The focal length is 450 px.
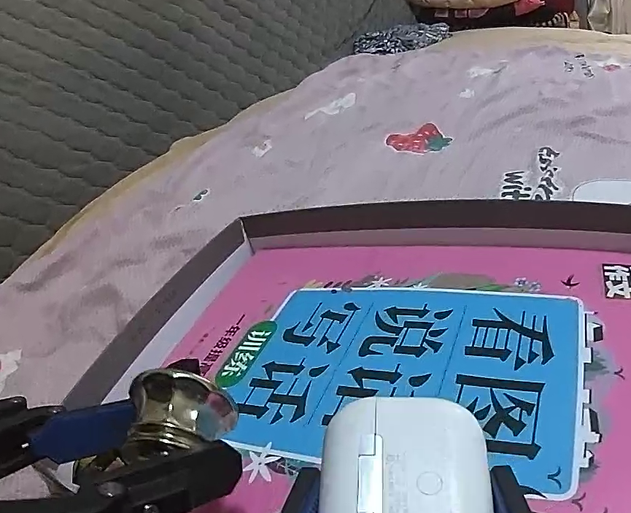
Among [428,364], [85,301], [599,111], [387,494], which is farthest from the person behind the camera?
[599,111]

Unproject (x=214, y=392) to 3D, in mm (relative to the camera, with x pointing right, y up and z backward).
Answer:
(-36, -45, -148)

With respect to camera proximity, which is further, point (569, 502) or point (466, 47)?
point (466, 47)

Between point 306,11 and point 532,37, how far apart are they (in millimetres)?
665

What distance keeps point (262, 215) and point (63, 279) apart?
25.7cm

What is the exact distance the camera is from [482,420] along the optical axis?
153 millimetres

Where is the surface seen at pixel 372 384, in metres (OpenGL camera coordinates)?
(0.024, -0.055, -0.188)

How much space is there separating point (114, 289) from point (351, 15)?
4.187 ft

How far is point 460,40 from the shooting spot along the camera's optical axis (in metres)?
1.278

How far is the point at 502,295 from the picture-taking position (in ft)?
0.702

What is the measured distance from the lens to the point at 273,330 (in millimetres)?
249

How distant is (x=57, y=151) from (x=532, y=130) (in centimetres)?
69.7

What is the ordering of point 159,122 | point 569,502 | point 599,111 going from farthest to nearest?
point 159,122
point 599,111
point 569,502

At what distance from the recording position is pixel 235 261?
33.0 cm

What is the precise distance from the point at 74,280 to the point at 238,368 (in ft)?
0.945

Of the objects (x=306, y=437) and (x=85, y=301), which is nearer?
(x=306, y=437)

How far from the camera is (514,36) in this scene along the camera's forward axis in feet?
3.950

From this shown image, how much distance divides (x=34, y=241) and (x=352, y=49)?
3.480 ft

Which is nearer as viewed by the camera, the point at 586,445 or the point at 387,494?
the point at 387,494

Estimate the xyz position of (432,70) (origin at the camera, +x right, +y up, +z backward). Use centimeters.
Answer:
(18.8, 34.0, -73.4)

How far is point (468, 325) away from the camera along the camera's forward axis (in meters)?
0.202

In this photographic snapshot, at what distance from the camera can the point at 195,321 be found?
0.286m

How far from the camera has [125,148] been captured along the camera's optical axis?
76.0cm
